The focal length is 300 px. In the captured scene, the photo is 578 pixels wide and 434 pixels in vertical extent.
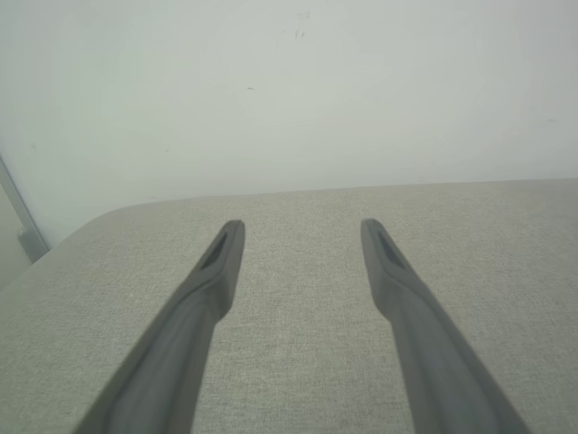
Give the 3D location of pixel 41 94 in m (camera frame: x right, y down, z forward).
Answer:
(-0.534, -0.263, 0.643)

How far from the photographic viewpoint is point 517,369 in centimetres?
20.3

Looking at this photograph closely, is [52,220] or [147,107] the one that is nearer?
[147,107]

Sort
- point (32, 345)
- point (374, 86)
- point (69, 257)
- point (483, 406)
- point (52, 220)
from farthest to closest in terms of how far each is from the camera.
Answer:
point (52, 220)
point (374, 86)
point (69, 257)
point (32, 345)
point (483, 406)

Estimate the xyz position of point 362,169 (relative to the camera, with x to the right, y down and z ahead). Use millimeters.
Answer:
(172, -111, 668)

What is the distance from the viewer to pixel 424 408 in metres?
0.058

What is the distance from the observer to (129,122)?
2.165ft

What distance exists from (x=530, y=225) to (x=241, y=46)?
57.6 cm

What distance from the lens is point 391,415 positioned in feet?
0.636

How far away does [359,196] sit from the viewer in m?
0.465

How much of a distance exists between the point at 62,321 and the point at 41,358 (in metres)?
0.043

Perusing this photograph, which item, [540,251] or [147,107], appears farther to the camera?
[147,107]

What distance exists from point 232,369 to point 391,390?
120mm

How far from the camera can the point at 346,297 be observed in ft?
0.910

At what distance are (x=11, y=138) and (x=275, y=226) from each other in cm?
71.9

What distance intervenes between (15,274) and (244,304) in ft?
2.634

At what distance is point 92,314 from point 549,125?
2.884ft

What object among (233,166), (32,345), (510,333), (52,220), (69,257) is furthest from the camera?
(52,220)

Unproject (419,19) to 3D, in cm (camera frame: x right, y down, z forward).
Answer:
(24.9, -37.7, 51.9)

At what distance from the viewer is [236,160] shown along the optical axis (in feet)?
2.241

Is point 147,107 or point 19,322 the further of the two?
point 147,107

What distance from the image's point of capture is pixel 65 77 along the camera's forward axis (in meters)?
0.622

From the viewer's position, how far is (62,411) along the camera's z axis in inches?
8.78
